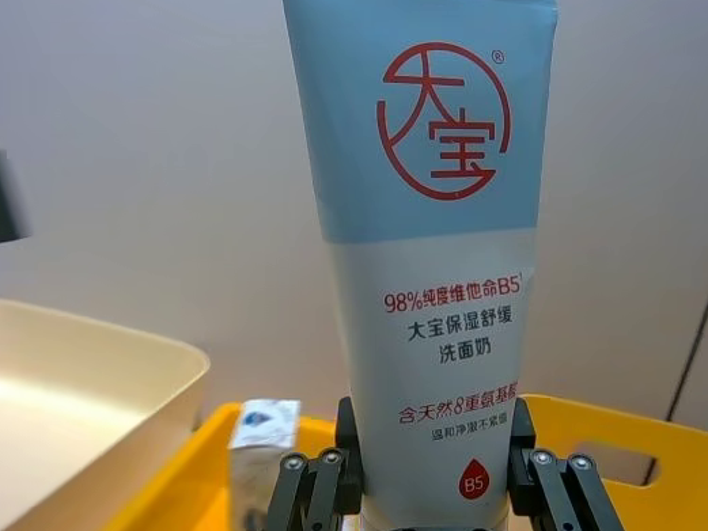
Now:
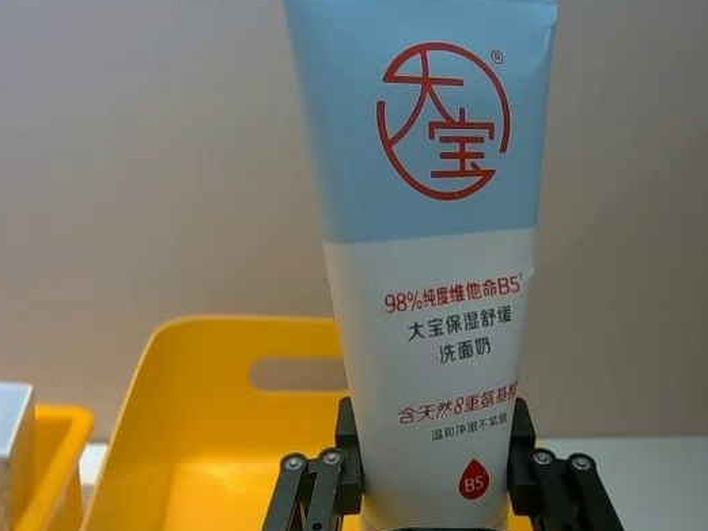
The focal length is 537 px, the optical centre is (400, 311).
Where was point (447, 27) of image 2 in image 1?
moved
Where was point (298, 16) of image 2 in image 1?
moved
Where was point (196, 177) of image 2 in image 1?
[552, 281]
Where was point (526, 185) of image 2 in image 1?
moved
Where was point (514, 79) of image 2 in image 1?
moved
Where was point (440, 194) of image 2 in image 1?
moved
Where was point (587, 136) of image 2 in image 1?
out of view
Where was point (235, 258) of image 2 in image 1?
[567, 350]
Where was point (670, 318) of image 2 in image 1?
out of view
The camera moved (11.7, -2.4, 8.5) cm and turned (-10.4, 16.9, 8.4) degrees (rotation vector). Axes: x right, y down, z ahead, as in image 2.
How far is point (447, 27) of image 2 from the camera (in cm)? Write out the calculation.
In image 1: it moved, so can't triangulate
Estimated depth ≈ 13.0 cm
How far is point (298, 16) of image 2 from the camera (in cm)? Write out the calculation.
In image 1: it moved, so can't triangulate
Estimated depth ≈ 12.0 cm
